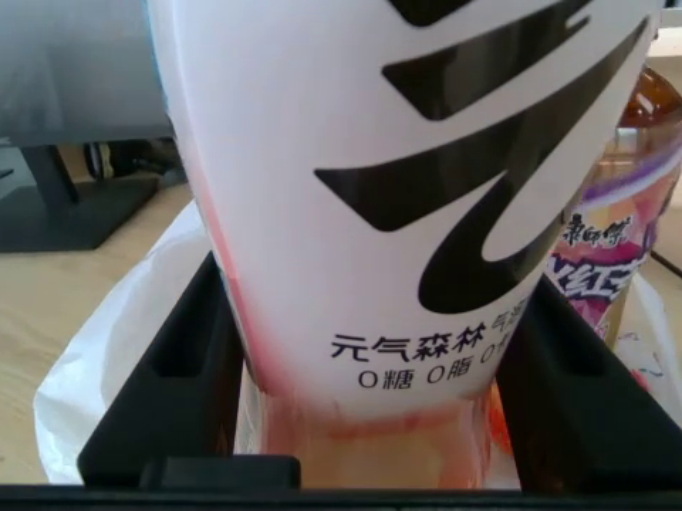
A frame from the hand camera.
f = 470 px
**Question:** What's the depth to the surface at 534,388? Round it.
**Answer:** About 9cm from the camera.

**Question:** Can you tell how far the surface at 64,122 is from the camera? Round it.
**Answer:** Estimated at 51cm.

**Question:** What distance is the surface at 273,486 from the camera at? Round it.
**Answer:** 6cm or so.

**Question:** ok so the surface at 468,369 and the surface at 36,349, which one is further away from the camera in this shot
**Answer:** The surface at 36,349 is farther.

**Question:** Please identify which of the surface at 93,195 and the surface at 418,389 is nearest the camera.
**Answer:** The surface at 418,389 is closer.

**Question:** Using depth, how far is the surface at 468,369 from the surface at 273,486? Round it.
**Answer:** Around 4cm.

